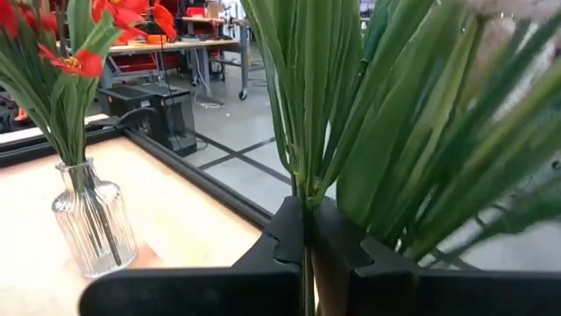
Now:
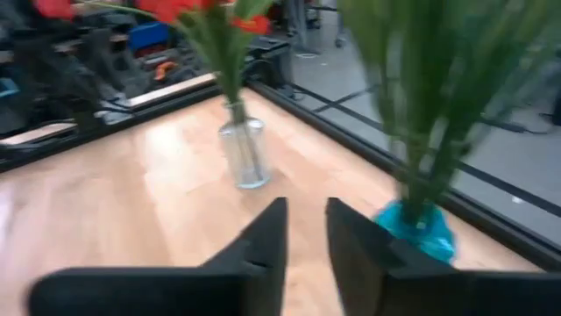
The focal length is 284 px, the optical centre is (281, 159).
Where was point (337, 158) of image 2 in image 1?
[223, 227]
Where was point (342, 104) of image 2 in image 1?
[245, 154]
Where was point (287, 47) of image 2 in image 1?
[188, 96]
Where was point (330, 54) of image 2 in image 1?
[233, 106]
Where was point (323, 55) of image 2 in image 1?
[226, 106]
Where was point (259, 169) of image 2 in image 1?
[117, 250]
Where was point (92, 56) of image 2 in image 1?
out of view
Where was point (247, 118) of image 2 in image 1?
[97, 183]
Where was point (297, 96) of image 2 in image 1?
[199, 145]
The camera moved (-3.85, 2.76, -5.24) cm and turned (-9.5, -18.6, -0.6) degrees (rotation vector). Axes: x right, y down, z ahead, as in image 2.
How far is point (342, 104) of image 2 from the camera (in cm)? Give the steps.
Same point in image 1: (245, 154)
Lens distortion: small
With the camera's turn undone = (245, 154) rotated by (9.5, 18.6, 0.6) degrees = (339, 106)
Parallax in x = 339 - 342 = -3 px, too small to triangulate
Estimated depth ≈ 238.2 cm
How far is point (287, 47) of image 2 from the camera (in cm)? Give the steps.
Same point in image 1: (188, 96)
Lens distortion: small
With the camera's turn undone = (188, 96) rotated by (9.5, 18.6, 0.6) degrees = (282, 48)
Parallax in x = 282 - 287 = -5 px, too small to triangulate
Estimated depth ≈ 229.0 cm
